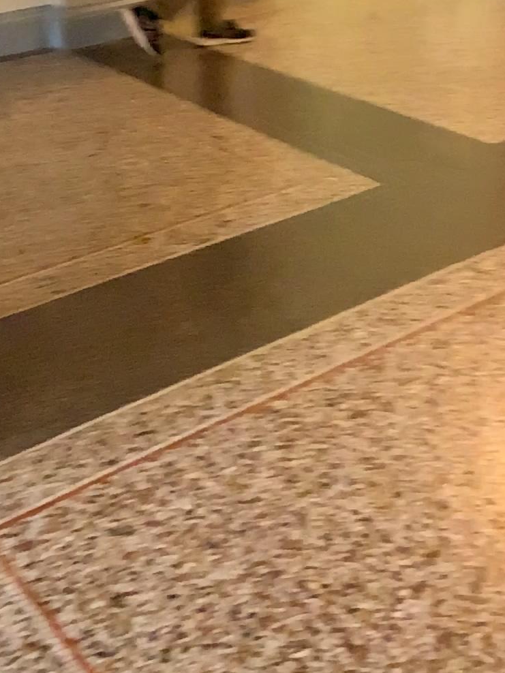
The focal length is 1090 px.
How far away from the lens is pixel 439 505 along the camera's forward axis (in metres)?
2.20

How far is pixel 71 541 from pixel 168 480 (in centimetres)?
25

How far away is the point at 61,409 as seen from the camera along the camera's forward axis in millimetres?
2506

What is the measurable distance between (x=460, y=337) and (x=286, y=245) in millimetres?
679

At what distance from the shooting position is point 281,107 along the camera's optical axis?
4.27 metres

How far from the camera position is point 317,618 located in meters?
1.95

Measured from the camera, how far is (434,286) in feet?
9.69

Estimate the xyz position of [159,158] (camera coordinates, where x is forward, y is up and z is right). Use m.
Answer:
(3.83, 0.63, -0.33)

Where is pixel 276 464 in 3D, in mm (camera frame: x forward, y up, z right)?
(2325, -269, 50)

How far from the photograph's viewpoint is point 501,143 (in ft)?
12.6

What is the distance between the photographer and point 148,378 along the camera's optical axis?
8.56ft

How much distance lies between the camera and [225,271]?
307 cm

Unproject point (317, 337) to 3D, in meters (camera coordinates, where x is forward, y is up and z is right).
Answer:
(2.75, 0.00, 0.16)

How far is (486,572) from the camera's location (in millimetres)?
2039
